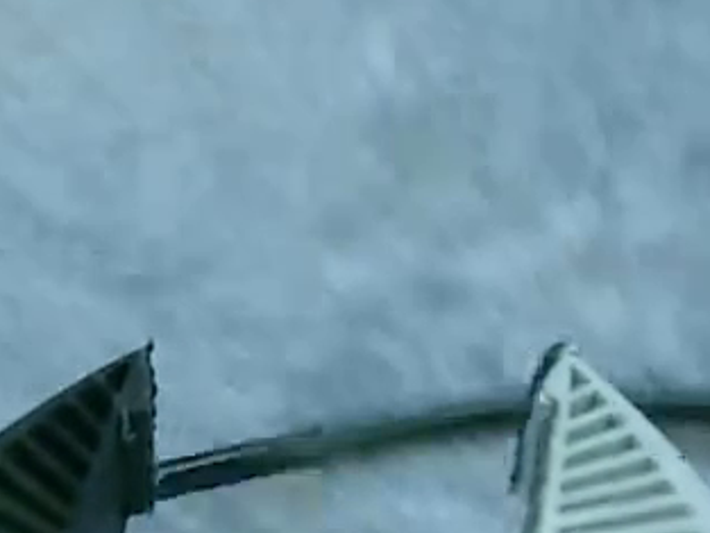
Judging by eye, the surface at (232, 44) is 126 millimeters from the camera.
In camera coordinates, the surface at (330, 268) has a depth of 129 millimeters.
The surface at (518, 155) has a depth from the camera of 125 millimeters.
The camera sees the surface at (561, 261) at a depth of 126 millimeters.
